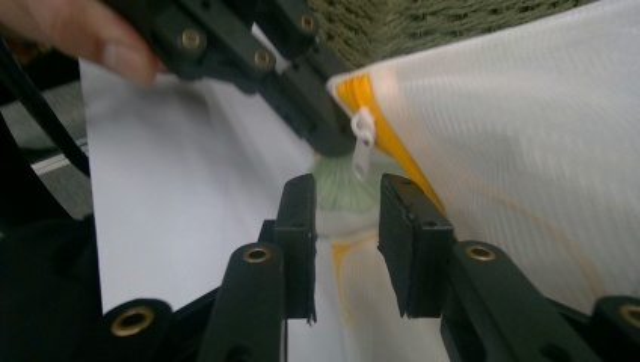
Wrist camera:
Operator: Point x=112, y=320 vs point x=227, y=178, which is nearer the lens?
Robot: point x=112, y=320
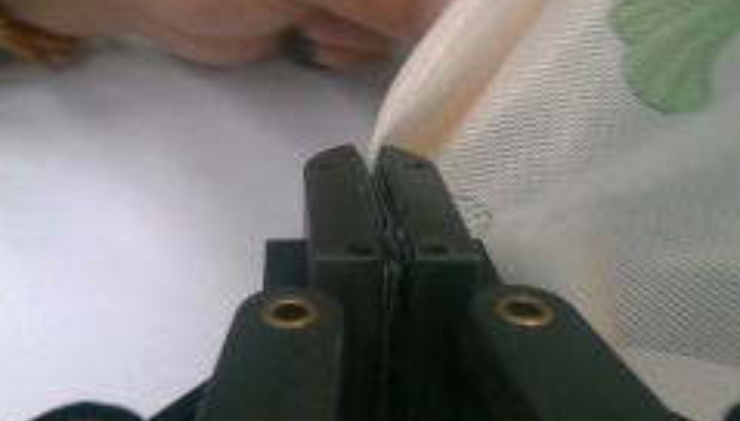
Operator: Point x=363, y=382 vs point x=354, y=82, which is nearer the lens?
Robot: point x=363, y=382
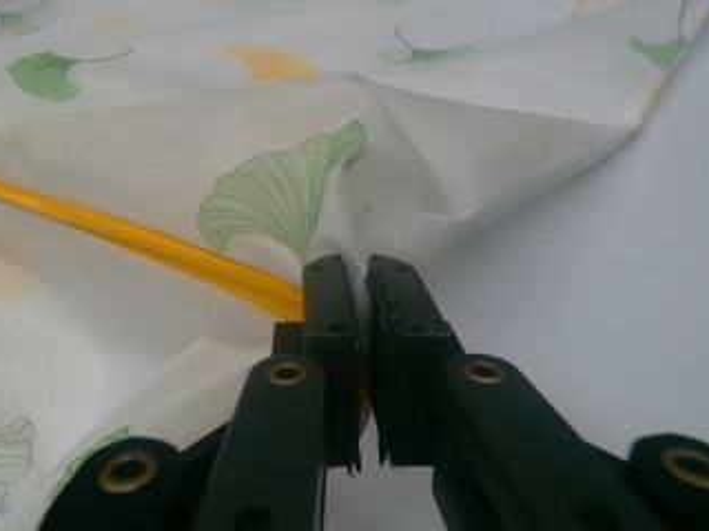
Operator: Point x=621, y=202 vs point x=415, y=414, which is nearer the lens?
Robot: point x=415, y=414
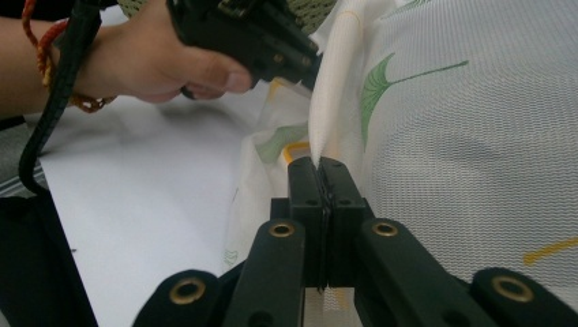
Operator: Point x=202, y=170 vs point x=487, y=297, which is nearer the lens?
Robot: point x=487, y=297
